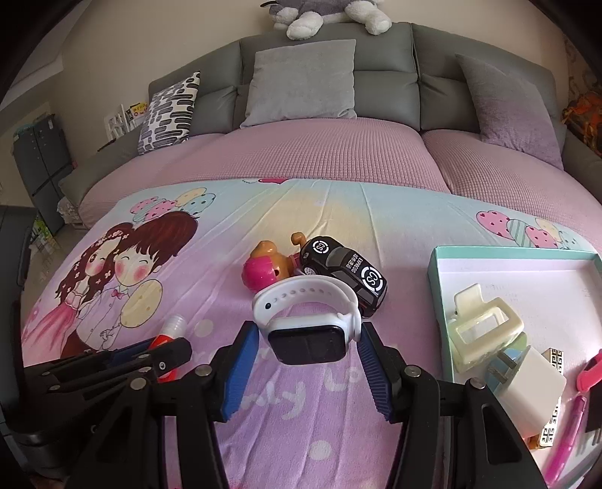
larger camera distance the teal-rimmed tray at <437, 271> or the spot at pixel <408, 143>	the spot at pixel <408, 143>
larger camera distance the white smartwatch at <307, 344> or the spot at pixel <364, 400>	the spot at pixel <364, 400>
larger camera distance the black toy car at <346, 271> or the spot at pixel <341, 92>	the spot at pixel <341, 92>
